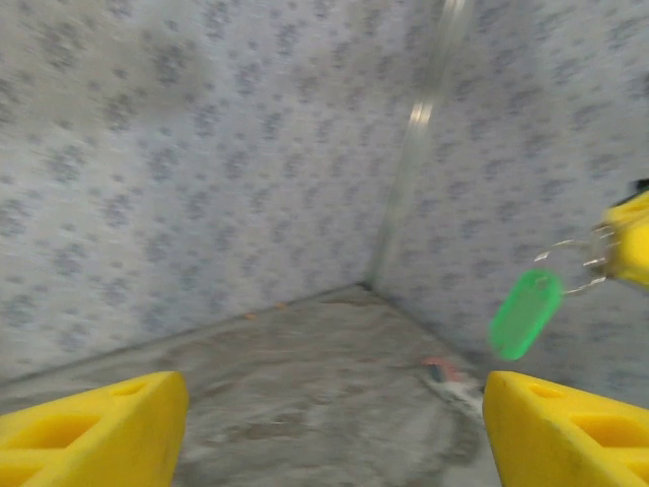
Question: How far off is the keys at x=524, y=312 from whoever took this picture?
a. 9 cm
b. 18 cm
Answer: b.

Question: Judging by depth only, is the spot at x=363, y=105 nearer to the viewer than the spot at x=10, y=152?
a. No
b. Yes
Answer: a.

Question: I'd like the distance from the camera to the spot at x=429, y=58.
a. 27 cm
b. 83 cm
c. 48 cm
Answer: b.

Question: Please determine whether the spot at x=173, y=57 is closer to the camera than the spot at x=557, y=342.
a. No
b. Yes
Answer: b.

Question: i need the depth for the spot at x=325, y=82
a. 15 cm
b. 68 cm
c. 32 cm
Answer: b.

Question: Work out how far the spot at x=378, y=40 is from the camera's viewpoint.
a. 72 cm
b. 44 cm
c. 118 cm
Answer: a.

Question: Tell me the distance between the keys at x=524, y=312 and the spot at x=10, y=152.
a. 88 cm
b. 31 cm
c. 52 cm
d. 147 cm
Answer: c.

